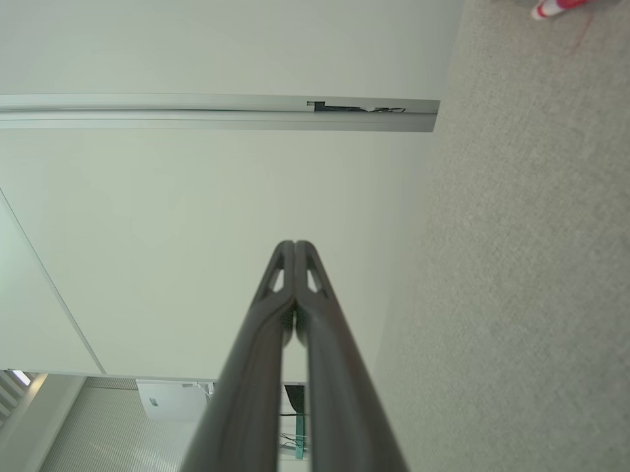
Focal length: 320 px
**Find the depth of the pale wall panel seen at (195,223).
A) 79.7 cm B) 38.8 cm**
A

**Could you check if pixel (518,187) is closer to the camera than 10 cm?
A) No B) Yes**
A

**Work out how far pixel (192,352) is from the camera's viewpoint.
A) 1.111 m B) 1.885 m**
A

